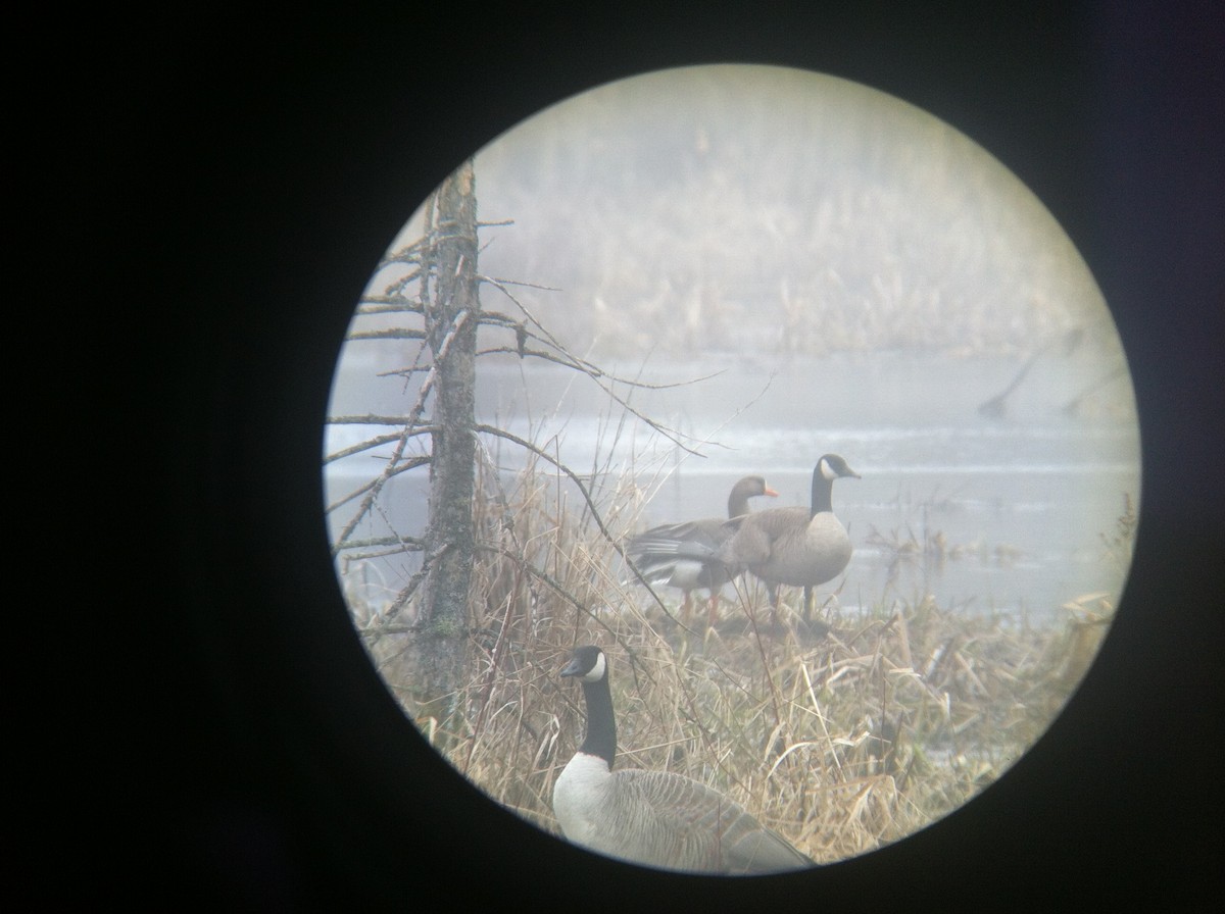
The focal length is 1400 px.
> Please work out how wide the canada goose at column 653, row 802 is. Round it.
0.3 metres
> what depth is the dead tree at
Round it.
4.1 metres
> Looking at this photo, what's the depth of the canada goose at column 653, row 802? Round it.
3.7 metres
